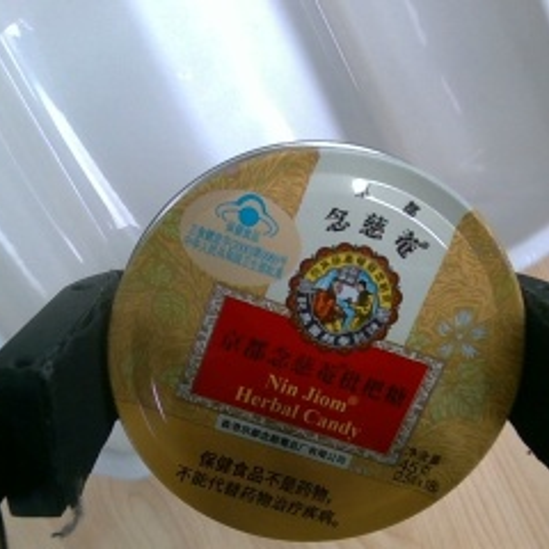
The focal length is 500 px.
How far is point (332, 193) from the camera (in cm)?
7.5
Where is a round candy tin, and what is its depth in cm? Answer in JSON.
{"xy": [316, 332], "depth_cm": 8.0}
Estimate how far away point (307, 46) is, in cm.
24.4
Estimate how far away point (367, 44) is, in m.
0.248
